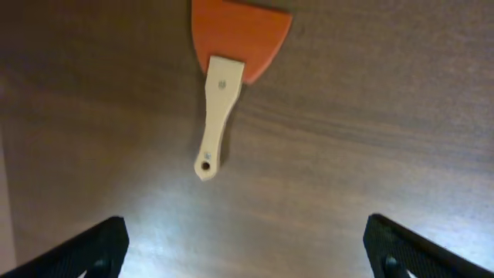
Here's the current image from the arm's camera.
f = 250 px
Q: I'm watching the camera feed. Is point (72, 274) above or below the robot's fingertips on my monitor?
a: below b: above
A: a
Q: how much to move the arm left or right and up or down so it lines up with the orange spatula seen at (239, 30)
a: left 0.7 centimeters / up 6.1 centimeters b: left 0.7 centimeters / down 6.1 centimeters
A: a
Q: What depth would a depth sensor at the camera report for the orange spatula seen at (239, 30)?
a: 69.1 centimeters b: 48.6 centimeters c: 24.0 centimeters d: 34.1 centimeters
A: c
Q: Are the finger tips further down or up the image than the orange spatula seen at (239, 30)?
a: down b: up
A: a
